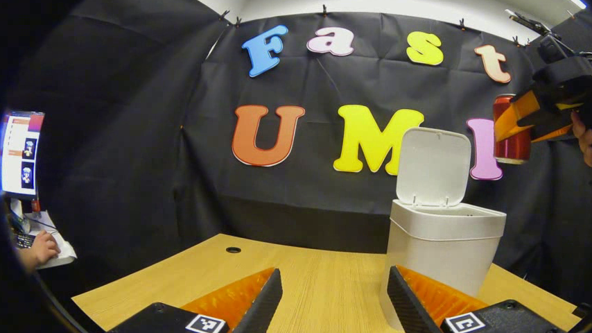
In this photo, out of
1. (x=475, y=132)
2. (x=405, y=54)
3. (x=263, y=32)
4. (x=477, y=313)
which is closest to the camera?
(x=477, y=313)

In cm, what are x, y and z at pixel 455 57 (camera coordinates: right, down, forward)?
(71.9, -62.7, 74.0)

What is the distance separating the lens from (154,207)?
2.448ft

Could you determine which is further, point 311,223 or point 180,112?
point 180,112

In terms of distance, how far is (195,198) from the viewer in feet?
2.807

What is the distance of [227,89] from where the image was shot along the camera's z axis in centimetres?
89.8

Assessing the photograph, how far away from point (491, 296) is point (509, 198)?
19.59 inches

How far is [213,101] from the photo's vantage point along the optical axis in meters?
0.874

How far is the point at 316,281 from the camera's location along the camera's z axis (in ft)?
1.639

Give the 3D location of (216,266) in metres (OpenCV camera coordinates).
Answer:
(-0.235, 0.305, 0.533)

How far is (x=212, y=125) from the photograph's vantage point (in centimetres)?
86.8

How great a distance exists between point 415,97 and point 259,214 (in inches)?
31.54

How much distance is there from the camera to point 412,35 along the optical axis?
0.796 metres

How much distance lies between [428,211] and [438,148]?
0.162 metres

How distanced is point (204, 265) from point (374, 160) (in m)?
0.676

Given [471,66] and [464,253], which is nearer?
[464,253]

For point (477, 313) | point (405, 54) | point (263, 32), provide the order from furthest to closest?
point (263, 32), point (405, 54), point (477, 313)

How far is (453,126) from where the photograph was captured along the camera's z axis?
0.713 metres

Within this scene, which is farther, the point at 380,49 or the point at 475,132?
the point at 380,49

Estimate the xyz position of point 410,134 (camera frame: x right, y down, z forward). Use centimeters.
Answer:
(24.2, -8.2, 42.7)

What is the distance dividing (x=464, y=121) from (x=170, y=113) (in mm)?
1218

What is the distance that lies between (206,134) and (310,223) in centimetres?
57.6

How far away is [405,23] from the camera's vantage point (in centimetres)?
81.4
